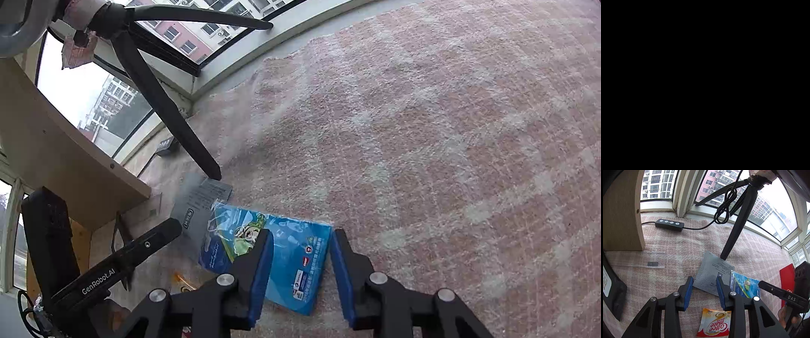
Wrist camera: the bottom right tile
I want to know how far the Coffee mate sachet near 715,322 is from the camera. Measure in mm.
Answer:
100 mm.
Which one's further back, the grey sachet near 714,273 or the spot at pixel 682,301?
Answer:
The grey sachet near 714,273.
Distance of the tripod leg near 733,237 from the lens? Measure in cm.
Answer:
13.4 cm.
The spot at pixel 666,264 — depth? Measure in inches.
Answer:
4.9 in.
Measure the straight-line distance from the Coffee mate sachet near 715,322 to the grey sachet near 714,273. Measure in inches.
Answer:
3.6 in.
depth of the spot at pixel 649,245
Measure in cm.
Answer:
12.5 cm.
